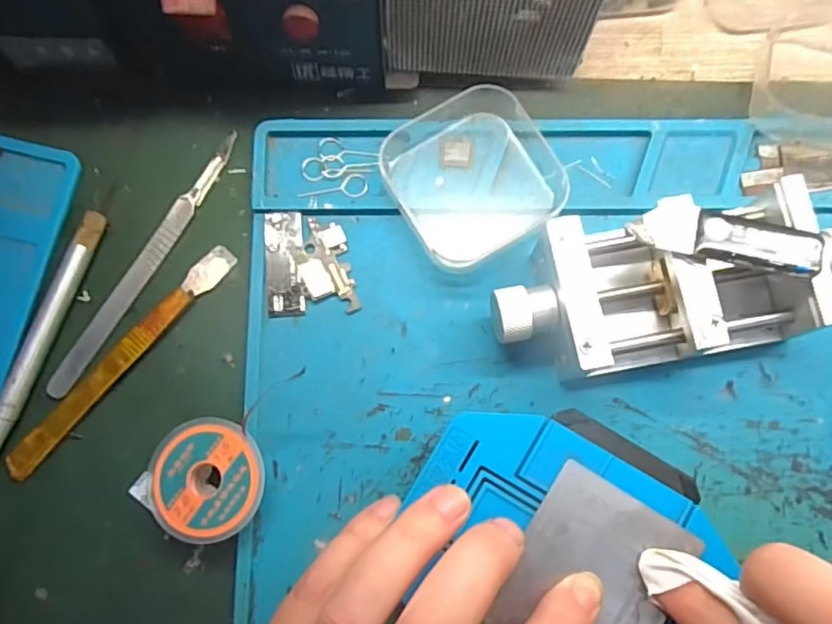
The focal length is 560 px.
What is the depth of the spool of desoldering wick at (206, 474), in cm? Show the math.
Edge pixels: (206, 419), (206, 545)
Actual span parallel to the image plane ≈ 4.9 cm
Span in pixels = 545 − 419 = 126 px
Depth = focal length × actual span / span in pixels = 560 × 4.9 / 126 = 21.8 cm
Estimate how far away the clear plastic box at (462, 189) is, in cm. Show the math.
Edge pixels: (402, 216), (540, 131)
Actual span parallel to the image plane ≈ 6.6 cm
Span in pixels = √((540 − 402)² + (216 − 131)²) = 162 px
Depth = focal length × actual span / span in pixels = 560 × 6.6 / 162 = 22.8 cm
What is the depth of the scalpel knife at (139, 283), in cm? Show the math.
Edge pixels: (236, 138), (50, 398)
Actual span parallel to the image plane ≈ 13.3 cm
Span in pixels = √((236 − 50)² + (398 − 138)²) = 320 px
Depth = focal length × actual span / span in pixels = 560 × 13.3 / 320 = 23.3 cm
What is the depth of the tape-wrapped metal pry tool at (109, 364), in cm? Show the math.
Edge pixels: (229, 251), (9, 476)
Actual span parallel to the image plane ≈ 12.7 cm
Span in pixels = √((229 − 9)² + (476 − 251)²) = 315 px
Depth = focal length × actual span / span in pixels = 560 × 12.7 / 315 = 22.6 cm
